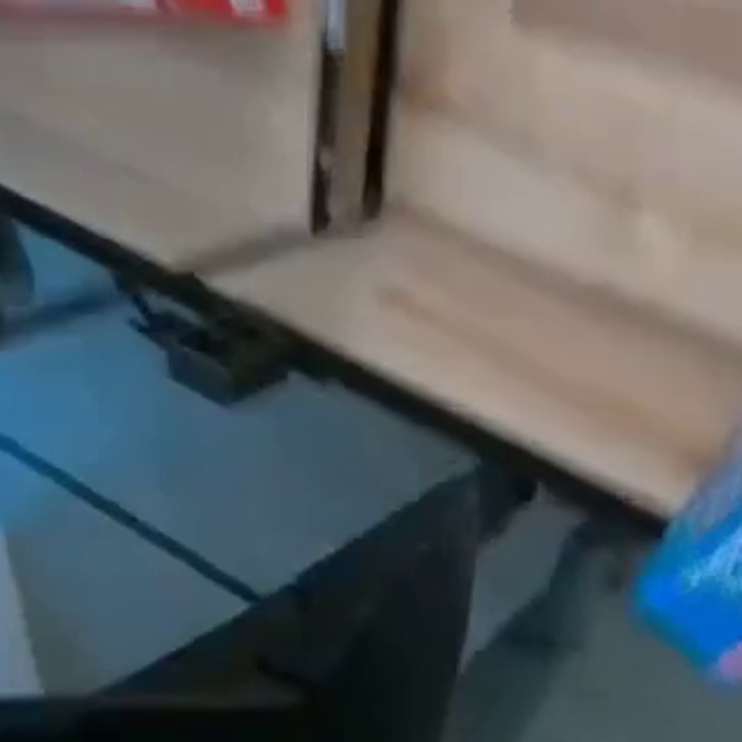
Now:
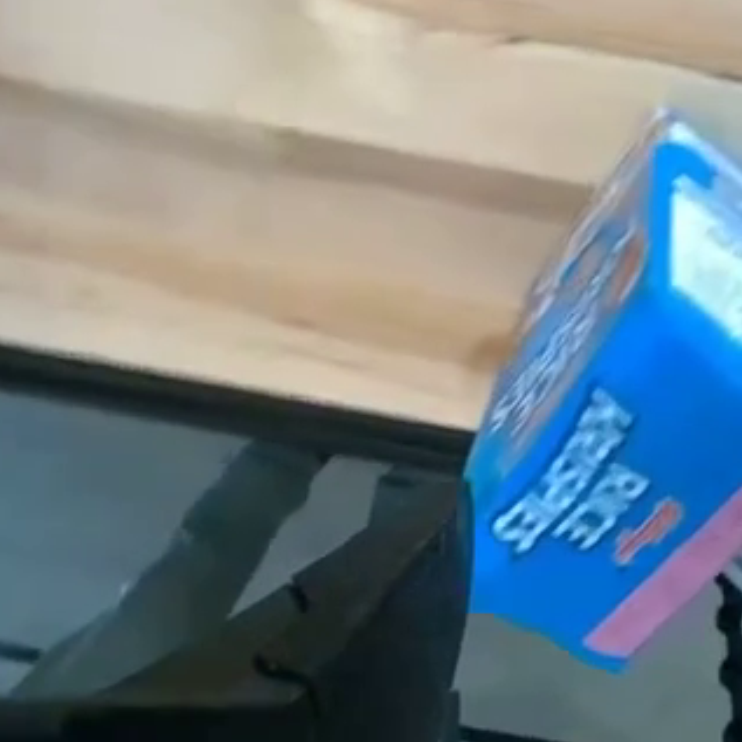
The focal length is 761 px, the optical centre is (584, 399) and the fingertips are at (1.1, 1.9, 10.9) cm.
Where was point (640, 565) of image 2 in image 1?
out of view
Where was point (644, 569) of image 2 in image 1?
out of view
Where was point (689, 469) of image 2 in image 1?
out of view
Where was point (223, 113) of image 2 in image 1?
[564, 270]
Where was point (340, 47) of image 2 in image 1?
[655, 249]
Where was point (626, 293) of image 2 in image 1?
out of view
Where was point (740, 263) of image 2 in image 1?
out of view
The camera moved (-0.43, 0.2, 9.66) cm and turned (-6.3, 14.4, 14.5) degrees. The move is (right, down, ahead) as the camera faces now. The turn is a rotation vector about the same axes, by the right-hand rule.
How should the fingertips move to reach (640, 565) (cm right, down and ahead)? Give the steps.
In image 1: out of view, so can't triangulate
Depth ≈ 12.7 cm
Right of the camera = (x − centre x) × depth / focal length = (640 − 584) × 12.7 / 761 = 0.9 cm
Down from the camera = (y − centre y) × depth / focal length = (565 − 399) × 12.7 / 761 = 2.8 cm
Offset = (right, down, depth) − fingertips = (0.9, 2.8, 12.7) − (1.1, 1.9, 10.9) = (-0.2, 0.9, 1.8) cm
Between the fingers? maybe
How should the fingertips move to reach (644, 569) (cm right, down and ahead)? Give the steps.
In image 1: out of view, so can't triangulate
Depth ≈ 12.8 cm
Right of the camera = (x − centre x) × depth / focal length = (644 − 584) × 12.8 / 761 = 1.0 cm
Down from the camera = (y − centre y) × depth / focal length = (569 − 399) × 12.8 / 761 = 2.9 cm
Offset = (right, down, depth) − fingertips = (1.0, 2.9, 12.8) − (1.1, 1.9, 10.9) = (-0.1, 1.0, 1.9) cm
Between the fingers? maybe
